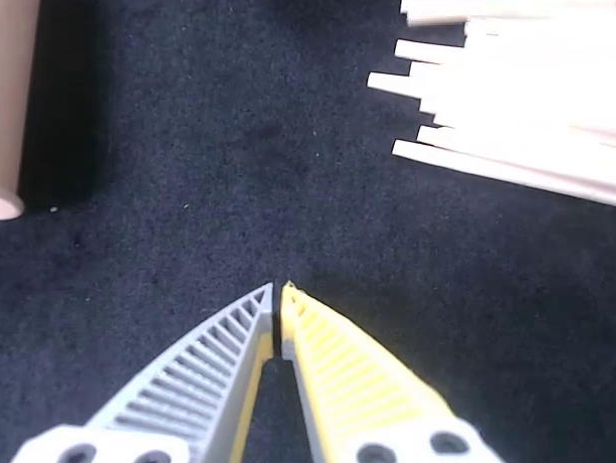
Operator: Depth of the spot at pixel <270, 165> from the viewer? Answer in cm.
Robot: 14.3 centimeters
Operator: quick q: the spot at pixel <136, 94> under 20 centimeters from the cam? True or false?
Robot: True
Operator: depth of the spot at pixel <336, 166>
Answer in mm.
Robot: 142 millimeters
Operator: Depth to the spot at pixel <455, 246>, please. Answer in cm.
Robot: 13.6 centimeters
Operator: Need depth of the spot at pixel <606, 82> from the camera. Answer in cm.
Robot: 12.9 centimeters
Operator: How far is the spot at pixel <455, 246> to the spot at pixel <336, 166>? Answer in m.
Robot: 0.043 meters
